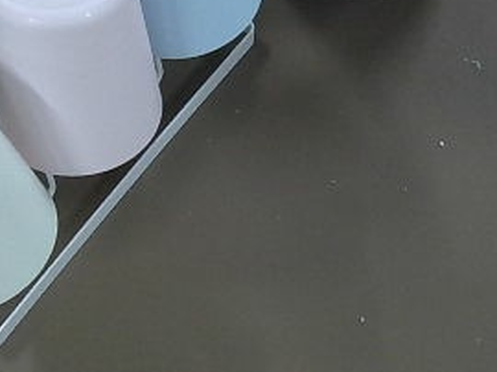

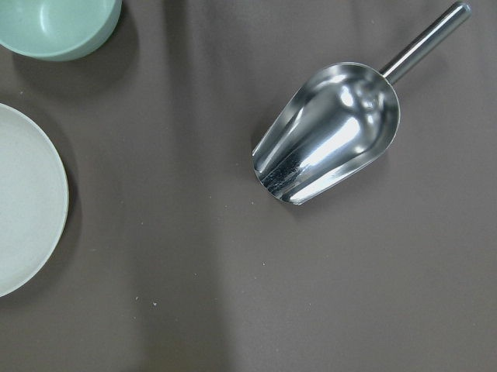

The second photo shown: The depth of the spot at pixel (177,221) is 370 millimetres.
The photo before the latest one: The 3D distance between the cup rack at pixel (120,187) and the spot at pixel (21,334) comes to 92 millimetres.
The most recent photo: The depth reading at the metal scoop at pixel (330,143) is 346 millimetres.
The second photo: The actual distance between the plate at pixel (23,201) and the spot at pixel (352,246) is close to 343 millimetres.
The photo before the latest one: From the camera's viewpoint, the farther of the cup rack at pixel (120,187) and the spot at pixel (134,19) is the cup rack at pixel (120,187).
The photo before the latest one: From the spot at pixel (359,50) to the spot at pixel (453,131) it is 71 millimetres.
